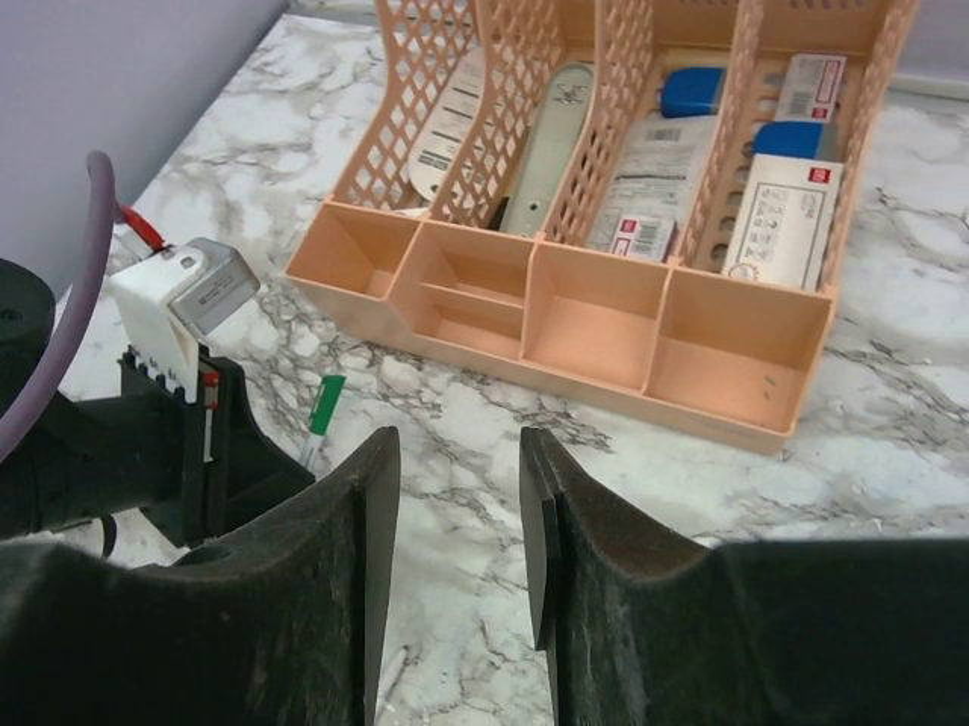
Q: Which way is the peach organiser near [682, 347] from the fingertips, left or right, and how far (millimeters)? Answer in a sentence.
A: The TCP must translate sideways to align with the peach organiser near [682, 347], by 139 mm to the right.
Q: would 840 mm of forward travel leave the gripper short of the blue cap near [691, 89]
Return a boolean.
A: false
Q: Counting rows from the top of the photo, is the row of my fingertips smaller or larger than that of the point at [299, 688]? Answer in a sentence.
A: The row number is smaller for the fingertips.
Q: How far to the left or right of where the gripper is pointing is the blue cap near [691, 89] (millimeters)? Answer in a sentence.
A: Seen from the wrist camera, the blue cap near [691, 89] is offset from the fingertips by 170 mm to the right.
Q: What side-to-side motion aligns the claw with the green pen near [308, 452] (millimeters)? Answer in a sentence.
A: Taken left-right from the claw, the green pen near [308, 452] is located 109 mm to the left.
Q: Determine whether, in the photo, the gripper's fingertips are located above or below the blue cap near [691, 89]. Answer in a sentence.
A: The gripper's fingertips appear below the blue cap near [691, 89] in the photo.
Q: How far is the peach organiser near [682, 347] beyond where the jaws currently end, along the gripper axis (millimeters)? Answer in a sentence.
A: In the gripper's forward direction, the gap from the tips to the peach organiser near [682, 347] measures 179 mm.
